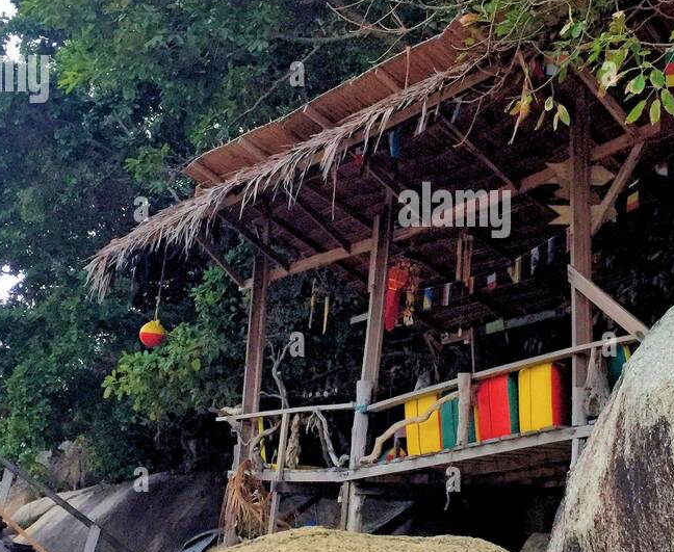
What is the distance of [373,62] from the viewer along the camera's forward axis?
1474 cm

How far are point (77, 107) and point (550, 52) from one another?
12.9 m

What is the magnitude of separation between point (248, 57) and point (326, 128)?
15.4 ft

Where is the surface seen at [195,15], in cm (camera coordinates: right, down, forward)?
(-193, -361, 1482)

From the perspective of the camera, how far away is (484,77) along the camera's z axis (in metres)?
8.68

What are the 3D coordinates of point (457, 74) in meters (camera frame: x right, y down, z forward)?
(1.01, -1.69, 8.74)

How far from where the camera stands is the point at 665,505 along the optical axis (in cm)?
584

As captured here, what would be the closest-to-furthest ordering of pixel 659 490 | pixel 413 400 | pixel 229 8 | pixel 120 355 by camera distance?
1. pixel 659 490
2. pixel 413 400
3. pixel 229 8
4. pixel 120 355

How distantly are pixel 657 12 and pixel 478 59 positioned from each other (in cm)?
149

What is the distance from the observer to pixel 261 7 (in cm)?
1445

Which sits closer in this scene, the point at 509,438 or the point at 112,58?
the point at 509,438

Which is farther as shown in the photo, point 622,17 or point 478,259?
point 478,259

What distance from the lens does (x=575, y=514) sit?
6.60m

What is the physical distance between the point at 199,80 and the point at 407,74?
6.45 meters

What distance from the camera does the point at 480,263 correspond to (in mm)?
12953

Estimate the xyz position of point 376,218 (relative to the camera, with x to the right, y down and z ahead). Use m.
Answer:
(0.44, -0.64, 11.75)

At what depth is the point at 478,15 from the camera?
25.4 feet

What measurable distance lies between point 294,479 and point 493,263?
3534 millimetres

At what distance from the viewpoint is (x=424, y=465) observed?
1012cm

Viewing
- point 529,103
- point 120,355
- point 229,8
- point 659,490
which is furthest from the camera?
point 120,355

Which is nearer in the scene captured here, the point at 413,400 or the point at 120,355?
the point at 413,400

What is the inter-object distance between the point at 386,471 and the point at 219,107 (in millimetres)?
6783

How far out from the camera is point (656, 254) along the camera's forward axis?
11.4 meters
